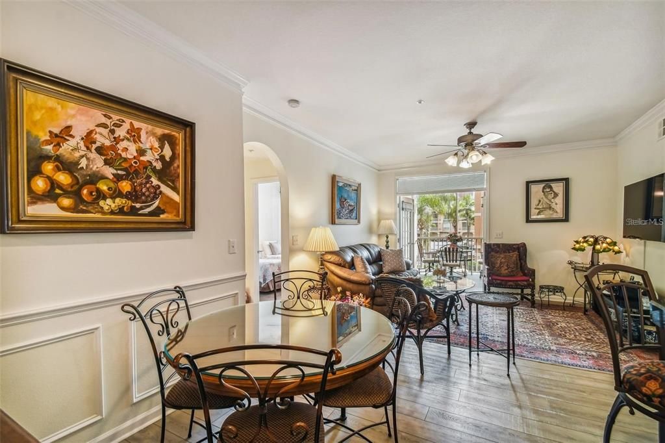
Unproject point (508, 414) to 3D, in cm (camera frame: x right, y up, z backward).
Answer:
(123, -135, -205)

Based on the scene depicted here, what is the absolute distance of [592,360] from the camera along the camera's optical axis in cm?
284

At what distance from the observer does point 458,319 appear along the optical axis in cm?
408

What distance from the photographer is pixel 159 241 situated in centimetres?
207

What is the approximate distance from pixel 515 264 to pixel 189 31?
17.9ft

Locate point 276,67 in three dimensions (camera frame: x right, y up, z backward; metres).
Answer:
(-0.47, 1.30, -2.46)

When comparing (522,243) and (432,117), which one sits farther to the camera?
(522,243)

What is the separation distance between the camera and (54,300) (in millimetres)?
1562

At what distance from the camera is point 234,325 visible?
182 centimetres

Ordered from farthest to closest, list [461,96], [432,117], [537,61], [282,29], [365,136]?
[365,136] → [432,117] → [461,96] → [537,61] → [282,29]

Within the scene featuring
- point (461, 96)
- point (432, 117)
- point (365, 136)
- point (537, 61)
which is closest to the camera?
point (537, 61)

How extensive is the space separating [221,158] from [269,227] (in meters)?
5.55

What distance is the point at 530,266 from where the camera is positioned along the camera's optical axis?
526 cm

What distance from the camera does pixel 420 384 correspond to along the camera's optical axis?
2441 millimetres

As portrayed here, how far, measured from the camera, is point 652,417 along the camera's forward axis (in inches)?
53.2

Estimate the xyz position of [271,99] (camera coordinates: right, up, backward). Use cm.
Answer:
(-65, 130, -312)

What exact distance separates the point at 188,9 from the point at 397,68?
158 centimetres

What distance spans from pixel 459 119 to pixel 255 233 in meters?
3.57

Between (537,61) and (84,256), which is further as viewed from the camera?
(537,61)

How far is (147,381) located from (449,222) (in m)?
6.16

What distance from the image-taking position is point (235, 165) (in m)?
2.68

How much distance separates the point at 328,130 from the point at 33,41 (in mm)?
3055
